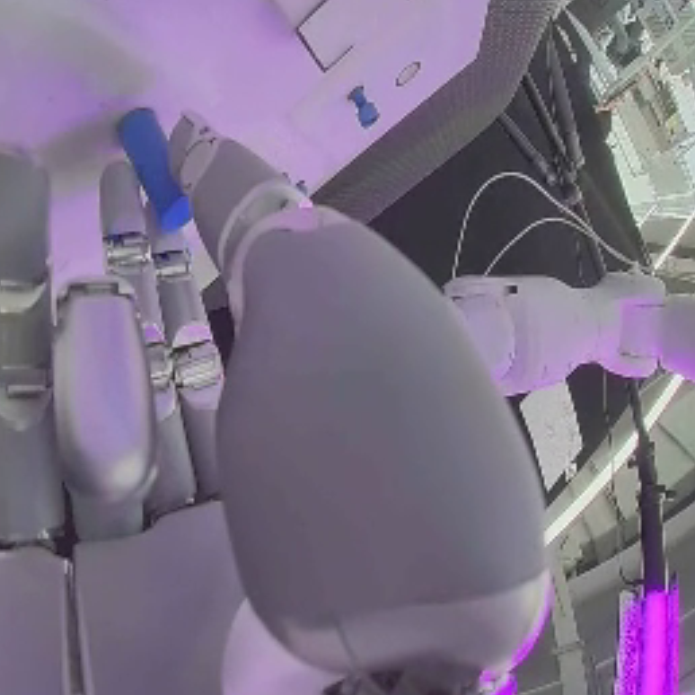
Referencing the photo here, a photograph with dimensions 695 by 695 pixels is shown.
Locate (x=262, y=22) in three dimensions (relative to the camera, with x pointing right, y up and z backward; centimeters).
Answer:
(-3.0, 10.6, -12.2)

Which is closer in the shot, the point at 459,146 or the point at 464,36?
the point at 464,36

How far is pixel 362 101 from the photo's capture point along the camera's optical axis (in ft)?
0.69

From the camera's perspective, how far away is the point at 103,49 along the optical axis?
8.4 centimetres

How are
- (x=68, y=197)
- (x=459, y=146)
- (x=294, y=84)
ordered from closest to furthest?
1. (x=68, y=197)
2. (x=294, y=84)
3. (x=459, y=146)

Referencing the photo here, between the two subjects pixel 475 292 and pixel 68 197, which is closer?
pixel 68 197

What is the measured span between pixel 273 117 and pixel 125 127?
0.323 ft

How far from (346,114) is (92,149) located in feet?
0.57

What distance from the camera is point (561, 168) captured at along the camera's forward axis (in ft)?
2.19

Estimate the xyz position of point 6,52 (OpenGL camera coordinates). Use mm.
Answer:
(-95, 67, -58)

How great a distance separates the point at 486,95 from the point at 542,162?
314mm

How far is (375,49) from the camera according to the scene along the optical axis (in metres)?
0.18

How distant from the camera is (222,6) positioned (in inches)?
4.03

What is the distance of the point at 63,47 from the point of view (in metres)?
0.07

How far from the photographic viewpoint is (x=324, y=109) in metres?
0.21

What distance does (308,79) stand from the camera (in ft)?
0.57

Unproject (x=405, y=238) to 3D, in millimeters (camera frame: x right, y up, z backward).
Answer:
(130, 186, -786)

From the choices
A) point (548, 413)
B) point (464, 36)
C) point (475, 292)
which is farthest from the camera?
point (548, 413)

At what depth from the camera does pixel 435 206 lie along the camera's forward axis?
757 mm

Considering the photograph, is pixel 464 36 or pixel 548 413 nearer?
pixel 464 36

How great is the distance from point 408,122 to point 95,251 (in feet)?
1.03

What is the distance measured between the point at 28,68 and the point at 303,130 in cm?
17.6

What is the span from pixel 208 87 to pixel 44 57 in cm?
7.6
